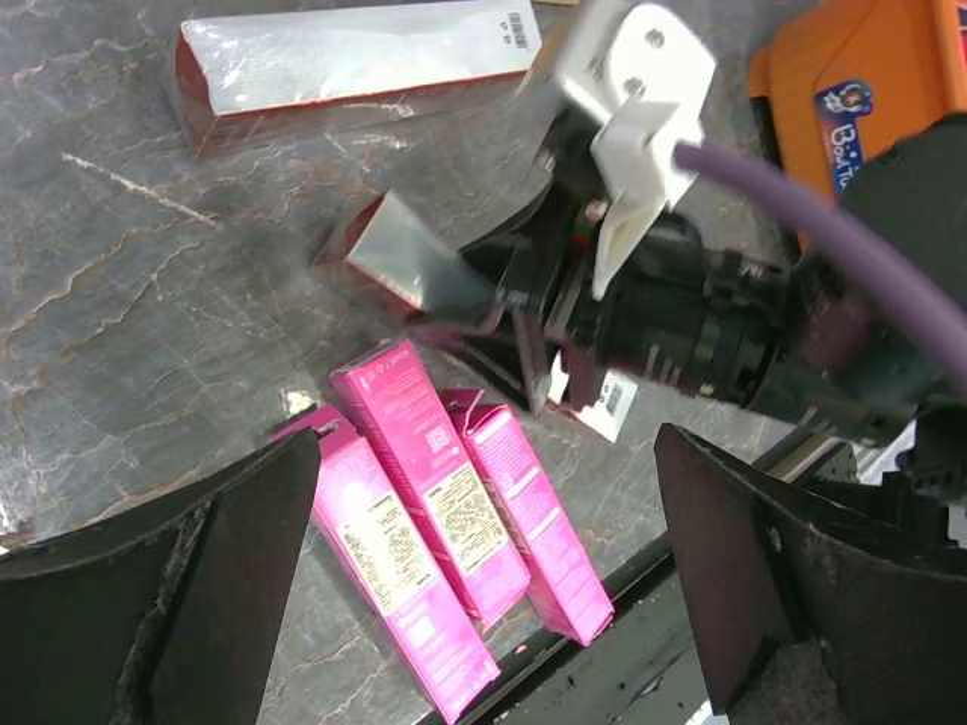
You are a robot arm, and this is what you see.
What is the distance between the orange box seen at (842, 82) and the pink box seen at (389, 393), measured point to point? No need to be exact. The real-world distance between the orange box seen at (842, 82) and the pink box seen at (389, 393) is approximately 18 in.
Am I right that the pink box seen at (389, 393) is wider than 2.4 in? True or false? false
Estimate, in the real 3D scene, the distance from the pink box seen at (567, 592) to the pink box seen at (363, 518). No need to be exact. The estimated distance from the pink box seen at (363, 518) to the pink box seen at (567, 592) is 6 in.
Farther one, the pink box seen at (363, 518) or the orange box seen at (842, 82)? Given the pink box seen at (363, 518) and the orange box seen at (842, 82), the farther one from the lens is the orange box.
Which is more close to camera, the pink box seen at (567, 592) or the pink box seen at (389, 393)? Between the pink box seen at (567, 592) and the pink box seen at (389, 393), the one closer to the camera is the pink box seen at (389, 393).
